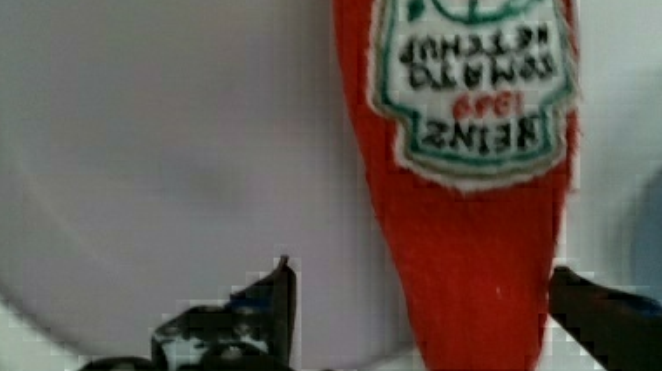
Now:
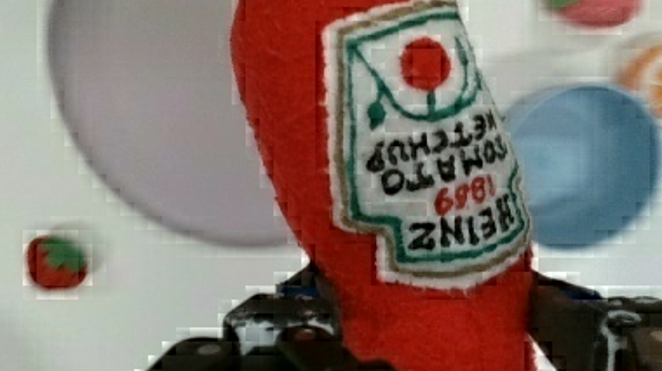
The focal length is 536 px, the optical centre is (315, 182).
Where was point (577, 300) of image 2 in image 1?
on the gripper
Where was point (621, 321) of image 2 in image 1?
on the gripper
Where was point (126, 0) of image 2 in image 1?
out of view
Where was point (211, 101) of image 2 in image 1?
out of view
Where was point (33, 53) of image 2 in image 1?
out of view
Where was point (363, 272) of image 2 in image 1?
moved
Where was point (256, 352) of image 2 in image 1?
on the gripper
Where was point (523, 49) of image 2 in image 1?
out of view
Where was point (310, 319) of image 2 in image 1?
on the gripper
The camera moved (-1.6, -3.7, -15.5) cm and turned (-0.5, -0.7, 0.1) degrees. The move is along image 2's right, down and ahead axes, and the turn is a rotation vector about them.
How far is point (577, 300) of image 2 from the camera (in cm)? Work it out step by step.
In image 1: it moves with the camera, so can't triangulate
Depth by eye ≈ 13.2 cm
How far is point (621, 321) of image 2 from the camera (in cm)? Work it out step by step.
In image 1: it moves with the camera, so can't triangulate
Depth by eye ≈ 11.8 cm
